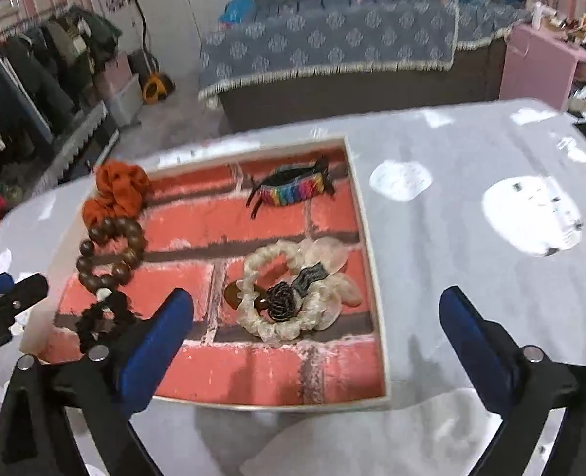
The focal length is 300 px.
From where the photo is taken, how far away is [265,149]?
301 millimetres

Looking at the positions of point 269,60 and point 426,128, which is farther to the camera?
point 269,60

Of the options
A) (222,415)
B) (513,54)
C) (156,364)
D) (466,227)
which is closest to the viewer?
(156,364)

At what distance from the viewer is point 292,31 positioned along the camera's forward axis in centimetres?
111.1

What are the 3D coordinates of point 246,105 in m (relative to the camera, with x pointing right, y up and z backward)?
(-0.241, 0.649, -1.375)

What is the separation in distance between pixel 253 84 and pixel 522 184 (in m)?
1.33

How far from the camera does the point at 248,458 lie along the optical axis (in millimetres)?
155

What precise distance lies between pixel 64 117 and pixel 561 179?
7.665 feet

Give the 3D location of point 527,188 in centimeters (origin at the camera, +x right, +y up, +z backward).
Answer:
(22.9, 4.2, -22.5)

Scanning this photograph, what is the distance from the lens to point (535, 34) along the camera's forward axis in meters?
0.86

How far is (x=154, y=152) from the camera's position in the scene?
1960 mm

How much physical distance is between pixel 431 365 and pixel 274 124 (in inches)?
58.64

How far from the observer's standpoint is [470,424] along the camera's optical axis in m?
0.13

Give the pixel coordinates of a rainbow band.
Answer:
(292,188)

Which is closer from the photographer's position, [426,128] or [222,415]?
[222,415]

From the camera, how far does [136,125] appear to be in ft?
7.80

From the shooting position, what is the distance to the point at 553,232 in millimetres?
190

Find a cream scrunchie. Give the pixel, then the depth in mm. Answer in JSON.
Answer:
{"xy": [293, 291], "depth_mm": 196}

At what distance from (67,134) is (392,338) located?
7.609 feet
